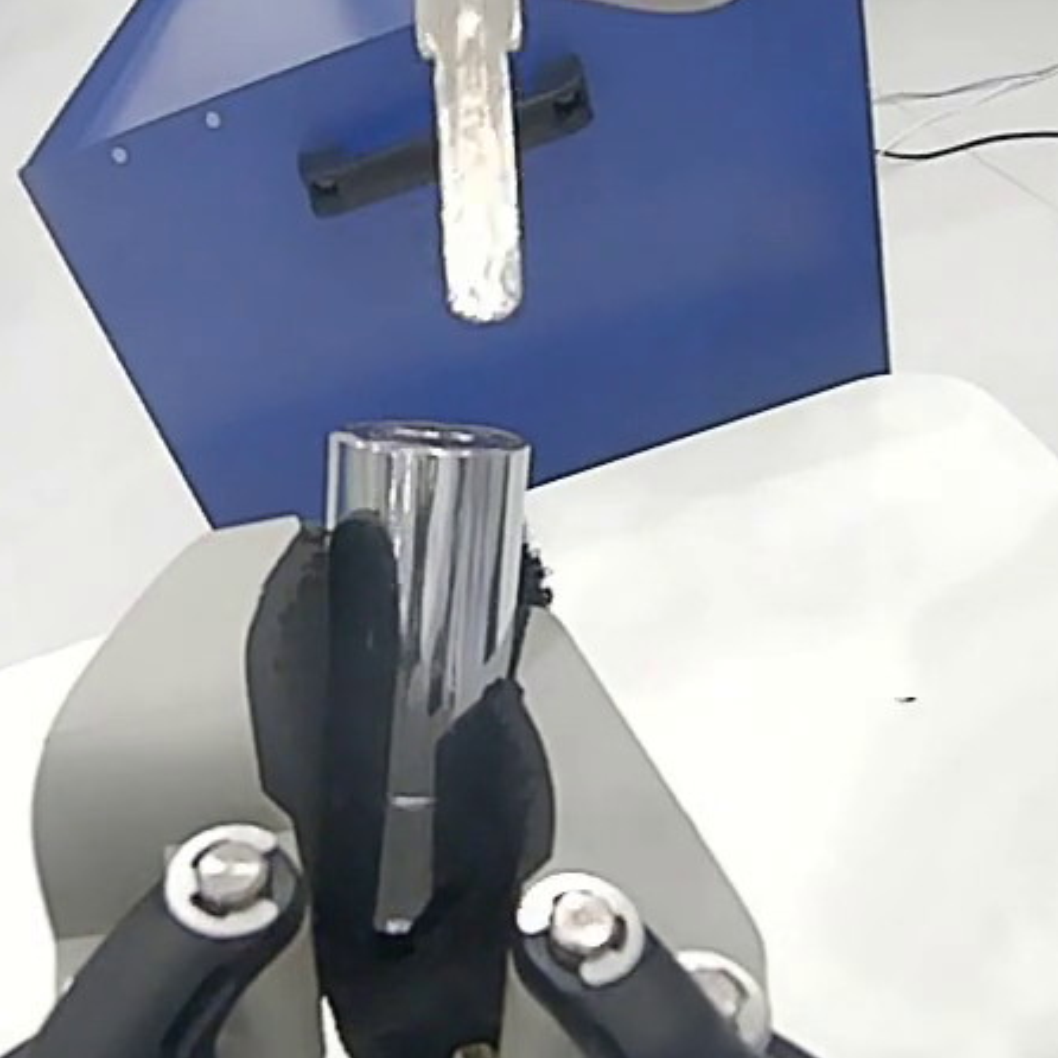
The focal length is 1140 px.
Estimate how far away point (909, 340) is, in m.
1.669
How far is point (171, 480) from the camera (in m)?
2.019
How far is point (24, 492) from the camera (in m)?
2.160
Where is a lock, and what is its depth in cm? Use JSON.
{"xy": [425, 556], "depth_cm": 11.3}
